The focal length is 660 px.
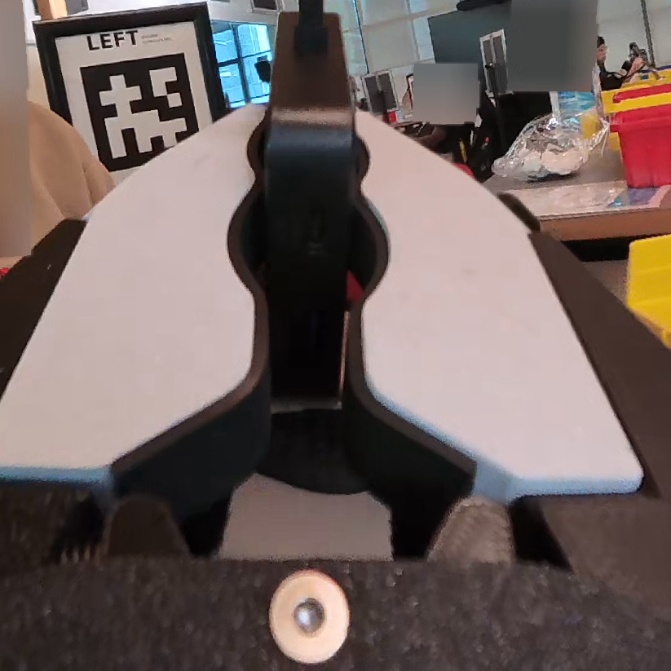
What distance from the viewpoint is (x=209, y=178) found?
10.0cm

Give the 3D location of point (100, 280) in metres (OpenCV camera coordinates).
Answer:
(-0.030, -0.008, 0.084)

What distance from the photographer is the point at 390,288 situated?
0.284ft

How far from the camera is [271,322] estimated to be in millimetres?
108

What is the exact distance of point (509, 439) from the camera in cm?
7.2

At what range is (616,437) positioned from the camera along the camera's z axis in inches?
2.90

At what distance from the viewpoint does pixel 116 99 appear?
85.7 cm

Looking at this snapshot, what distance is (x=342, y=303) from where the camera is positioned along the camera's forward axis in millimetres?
106

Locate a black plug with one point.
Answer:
(306,222)

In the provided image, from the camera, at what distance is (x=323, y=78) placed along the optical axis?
98 mm

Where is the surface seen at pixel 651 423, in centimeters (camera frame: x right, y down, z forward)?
(3.3, 0.7, 7.5)
